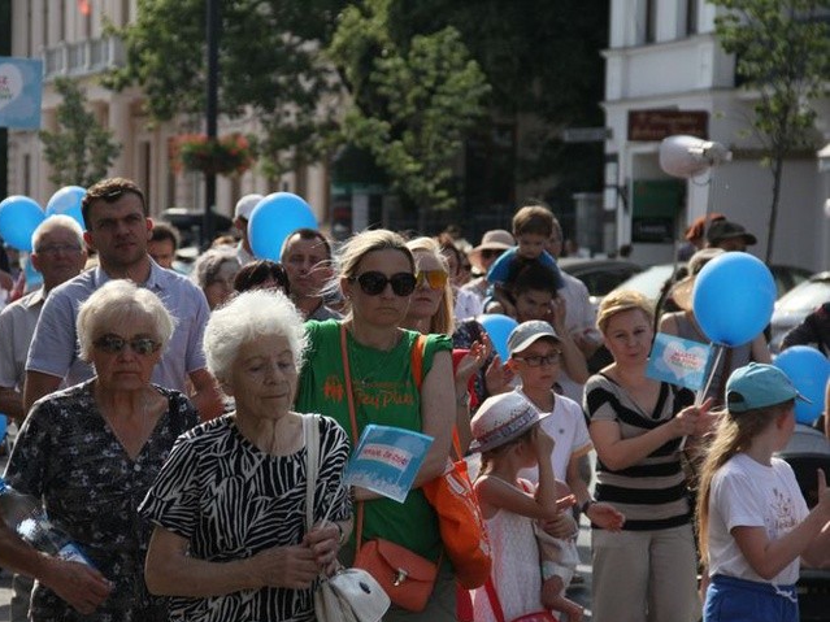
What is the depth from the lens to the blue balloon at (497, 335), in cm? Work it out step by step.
Opposite edges: (481, 315), (506, 361)
Real size parallel to the image plane ≈ 24.5 cm
Apparent size = sqrt((506 - 481)^2 + (361 - 315)^2) = 52 px
Focal length ≈ 3530 px
Depth = focal length * real size / apparent size = 3530 * 24.5 / 52 = 1663.2 cm
